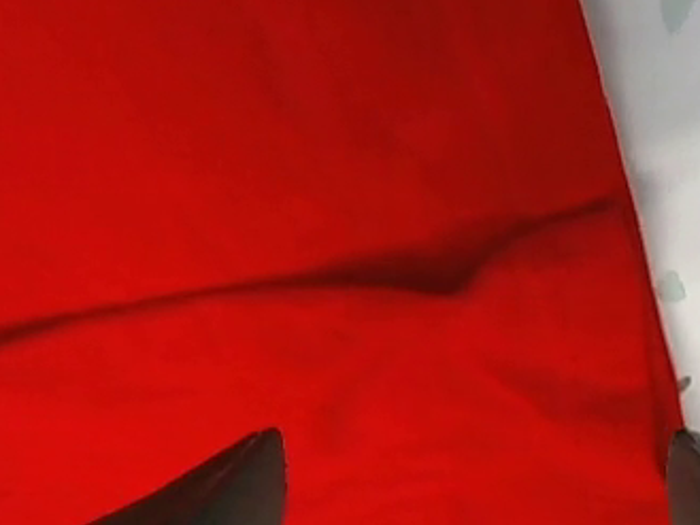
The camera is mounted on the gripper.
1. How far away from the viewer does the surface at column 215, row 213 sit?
18.9 cm
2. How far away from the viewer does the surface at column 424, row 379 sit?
21.3 cm
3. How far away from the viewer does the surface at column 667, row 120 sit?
14.9 cm
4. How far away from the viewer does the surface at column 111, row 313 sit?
22.1 cm
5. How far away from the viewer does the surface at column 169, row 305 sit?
21.4 cm
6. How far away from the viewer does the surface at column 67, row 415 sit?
25.3 cm
